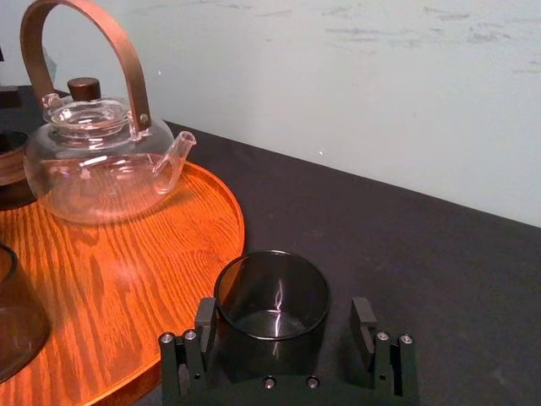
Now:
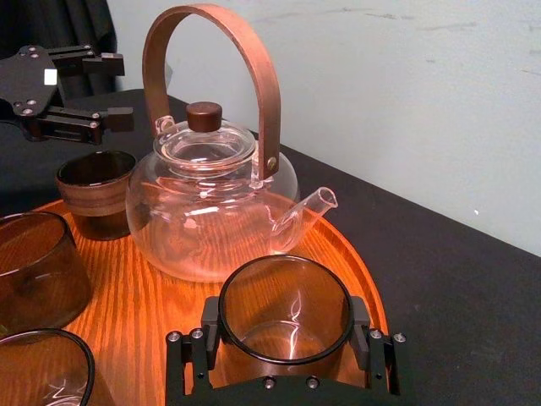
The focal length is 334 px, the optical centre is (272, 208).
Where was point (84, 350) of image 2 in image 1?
[7, 248]
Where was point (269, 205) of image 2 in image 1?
[149, 153]
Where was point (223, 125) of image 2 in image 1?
[105, 97]
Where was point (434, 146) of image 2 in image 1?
[284, 106]
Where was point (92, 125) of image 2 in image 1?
out of view
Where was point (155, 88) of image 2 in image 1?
[36, 68]
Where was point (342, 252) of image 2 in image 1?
[218, 189]
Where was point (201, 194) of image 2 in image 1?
[91, 148]
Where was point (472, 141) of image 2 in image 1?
[307, 98]
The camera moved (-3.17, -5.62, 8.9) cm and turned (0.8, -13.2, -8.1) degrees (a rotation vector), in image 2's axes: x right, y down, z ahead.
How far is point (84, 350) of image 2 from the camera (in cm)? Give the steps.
In image 1: (7, 248)
Lens distortion: small
With the camera's turn undone = (7, 248) rotated by (-0.8, 13.2, 8.1) degrees = (112, 219)
Shift in y = 219 − 350 = -131 px
Pixels from centre = 219 − 208 = 11 px
Depth = (focal length × move down − pixels from centre × move ahead) / shift = (334 × (-5.62) − 11 × 8.9) / (-131) = (-1877.08 − 97.9) / (-131) = -1974.98 / (-131) = 15.1 cm
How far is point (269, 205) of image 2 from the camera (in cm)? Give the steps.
In image 1: (149, 153)
Lens distortion: small
With the camera's turn undone = (149, 153) rotated by (-0.8, 13.2, 8.1) degrees = (239, 150)
Shift in y = 150 − 205 = -55 px
Pixels from centre = 150 − 208 = -58 px
Depth = (focal length × move down − pixels from centre × move ahead) / shift = (334 × (-5.62) − (-58) × 8.9) / (-55) = (-1877.08 − (-516.2)) / (-55) = -1360.88 / (-55) = 24.7 cm
